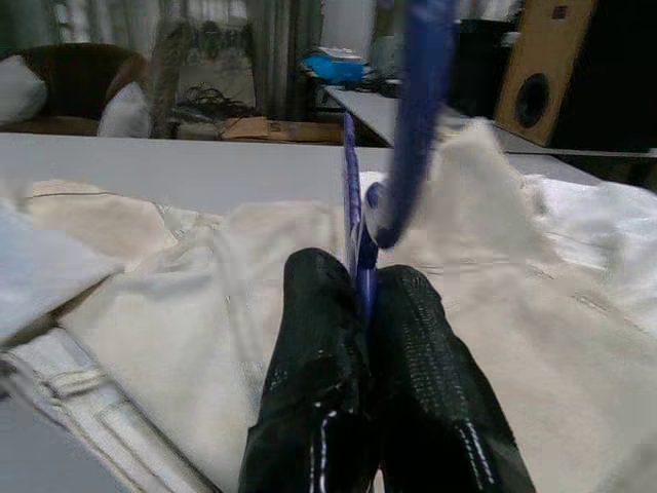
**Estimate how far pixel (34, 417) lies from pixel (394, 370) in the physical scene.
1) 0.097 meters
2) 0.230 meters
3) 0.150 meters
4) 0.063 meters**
2

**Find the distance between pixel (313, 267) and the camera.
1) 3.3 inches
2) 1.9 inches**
1

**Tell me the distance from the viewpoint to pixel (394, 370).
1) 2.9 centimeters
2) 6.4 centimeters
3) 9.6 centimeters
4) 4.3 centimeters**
2

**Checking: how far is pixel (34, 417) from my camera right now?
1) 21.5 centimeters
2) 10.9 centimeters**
1

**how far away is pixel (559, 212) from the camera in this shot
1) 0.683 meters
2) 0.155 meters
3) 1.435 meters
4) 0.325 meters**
4

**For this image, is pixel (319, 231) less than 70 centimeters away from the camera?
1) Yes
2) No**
1

